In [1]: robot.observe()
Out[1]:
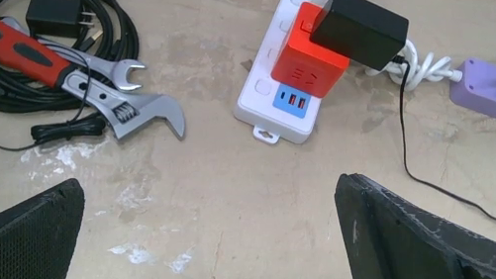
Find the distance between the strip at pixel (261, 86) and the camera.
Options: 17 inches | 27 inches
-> 17 inches
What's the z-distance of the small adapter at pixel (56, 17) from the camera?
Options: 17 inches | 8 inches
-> 17 inches
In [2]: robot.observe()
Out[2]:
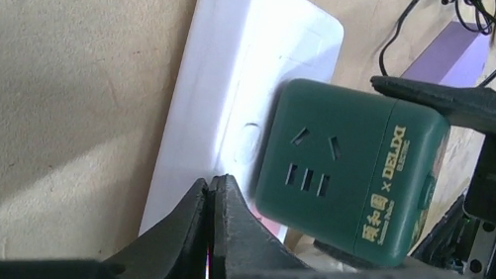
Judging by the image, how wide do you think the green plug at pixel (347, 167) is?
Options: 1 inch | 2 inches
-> 2 inches
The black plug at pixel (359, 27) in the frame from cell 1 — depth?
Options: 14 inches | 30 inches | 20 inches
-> 14 inches
